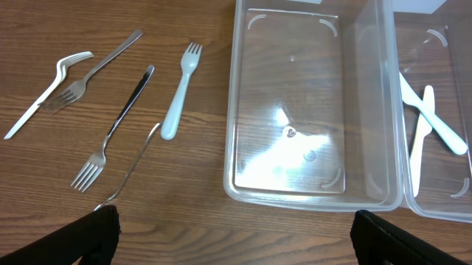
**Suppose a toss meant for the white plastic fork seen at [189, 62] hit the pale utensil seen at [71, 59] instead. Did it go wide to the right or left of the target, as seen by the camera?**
left

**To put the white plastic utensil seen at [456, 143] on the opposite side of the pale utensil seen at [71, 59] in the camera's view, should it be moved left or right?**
left

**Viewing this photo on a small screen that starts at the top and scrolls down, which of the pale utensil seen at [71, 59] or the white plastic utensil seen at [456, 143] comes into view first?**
the pale utensil

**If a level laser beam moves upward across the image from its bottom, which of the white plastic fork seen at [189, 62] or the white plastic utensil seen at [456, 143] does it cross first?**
the white plastic utensil

